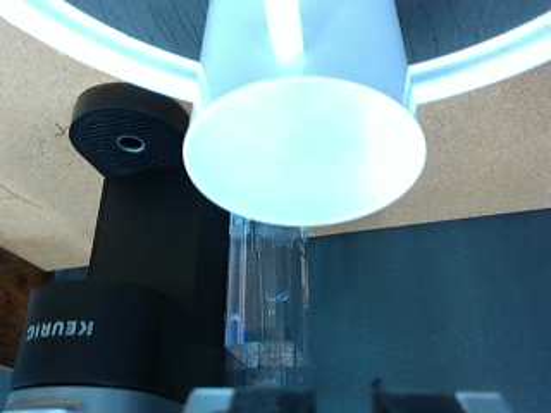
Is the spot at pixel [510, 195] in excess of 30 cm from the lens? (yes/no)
yes

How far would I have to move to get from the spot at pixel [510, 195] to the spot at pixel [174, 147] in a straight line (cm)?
44.1 cm

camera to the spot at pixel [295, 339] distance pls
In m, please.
0.552 m

